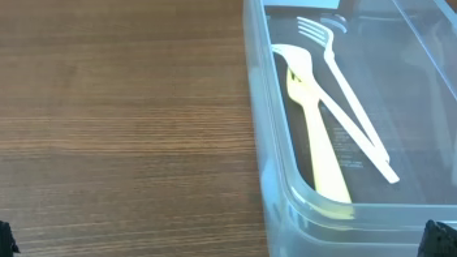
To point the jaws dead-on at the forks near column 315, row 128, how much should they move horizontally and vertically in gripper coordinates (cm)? 7.5 to the right; 9.3 down
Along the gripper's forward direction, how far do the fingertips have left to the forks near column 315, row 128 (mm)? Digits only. 205
